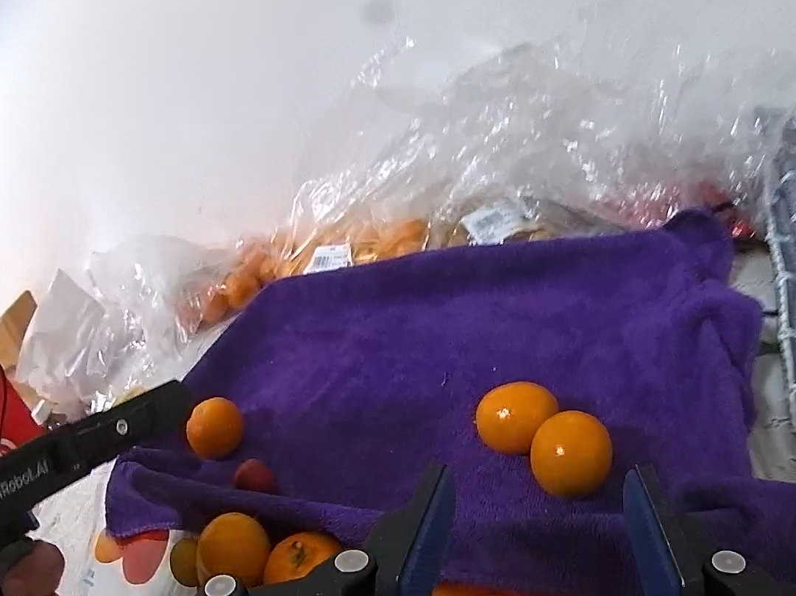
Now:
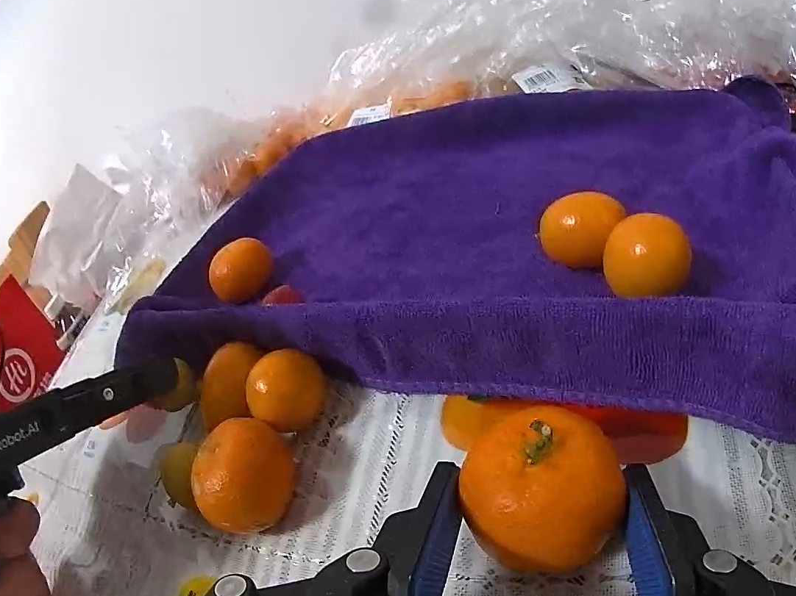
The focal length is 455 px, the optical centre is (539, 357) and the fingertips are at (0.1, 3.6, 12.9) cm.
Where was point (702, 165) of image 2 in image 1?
[638, 321]
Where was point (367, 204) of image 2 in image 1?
[326, 363]
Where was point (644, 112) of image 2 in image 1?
[585, 259]
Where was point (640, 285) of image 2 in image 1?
[563, 482]
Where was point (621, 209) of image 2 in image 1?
[550, 399]
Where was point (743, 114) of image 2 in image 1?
[681, 259]
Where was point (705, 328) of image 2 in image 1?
[616, 539]
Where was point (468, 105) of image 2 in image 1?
[418, 257]
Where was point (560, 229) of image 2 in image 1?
[494, 421]
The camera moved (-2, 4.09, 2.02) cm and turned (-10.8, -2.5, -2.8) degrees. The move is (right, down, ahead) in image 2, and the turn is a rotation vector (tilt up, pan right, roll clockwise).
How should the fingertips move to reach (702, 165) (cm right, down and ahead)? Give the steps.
Same point in image 1: (638, 321)
Lens distortion: too large to triangulate
Depth by eye ≈ 21.9 cm
Right of the camera ≈ 8.9 cm
Down from the camera ≈ -10.4 cm
Offset = (right, down, depth) - fingertips = (8.9, -10.4, 21.9) - (0.1, 3.6, 12.9) = (8.8, -14.0, 9.0) cm
Between the fingers? no
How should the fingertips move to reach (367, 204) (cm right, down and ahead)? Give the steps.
Same point in image 1: (326, 363)
Lens distortion: too large to triangulate
Depth by eye ≈ 26.4 cm
Right of the camera ≈ -11.0 cm
Down from the camera ≈ -9.8 cm
Offset = (right, down, depth) - fingertips = (-11.0, -9.8, 26.4) - (0.1, 3.6, 12.9) = (-11.1, -13.4, 13.5) cm
Between the fingers? no
